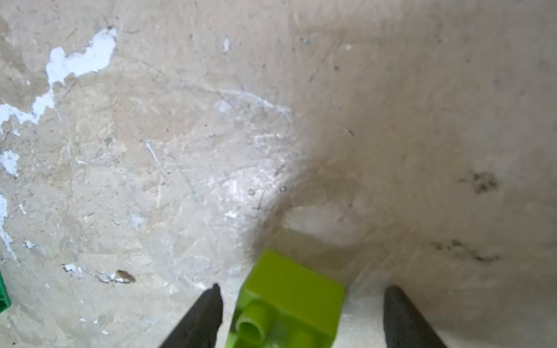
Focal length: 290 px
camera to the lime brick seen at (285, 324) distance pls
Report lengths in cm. 9.3
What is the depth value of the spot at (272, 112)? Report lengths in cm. 8.8
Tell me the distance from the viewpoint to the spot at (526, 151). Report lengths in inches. 2.7
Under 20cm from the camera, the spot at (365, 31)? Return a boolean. True
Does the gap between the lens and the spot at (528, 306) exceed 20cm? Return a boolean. False
